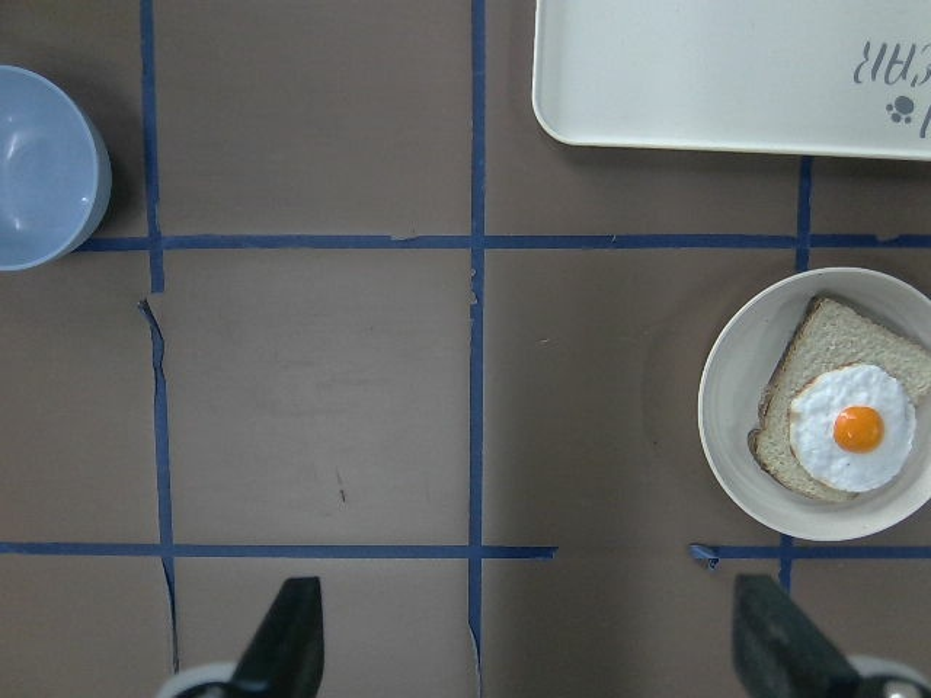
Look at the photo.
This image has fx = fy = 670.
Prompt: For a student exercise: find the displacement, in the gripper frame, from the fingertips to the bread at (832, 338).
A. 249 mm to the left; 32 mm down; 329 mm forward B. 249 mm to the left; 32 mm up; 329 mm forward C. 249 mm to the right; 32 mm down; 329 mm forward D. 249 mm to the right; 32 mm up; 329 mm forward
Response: D. 249 mm to the right; 32 mm up; 329 mm forward

